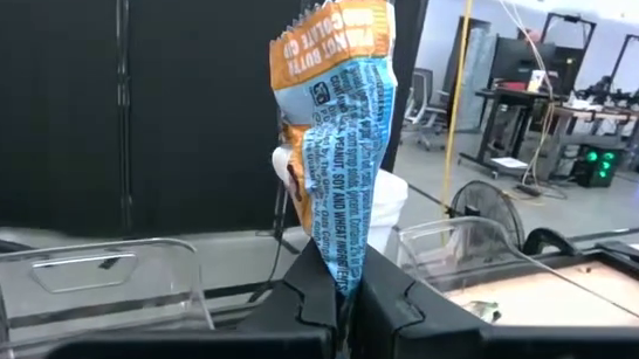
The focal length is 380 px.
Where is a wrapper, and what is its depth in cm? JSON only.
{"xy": [330, 54], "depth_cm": 7.6}
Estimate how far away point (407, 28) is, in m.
2.30
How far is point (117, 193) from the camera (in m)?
2.10
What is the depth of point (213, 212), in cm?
230.7
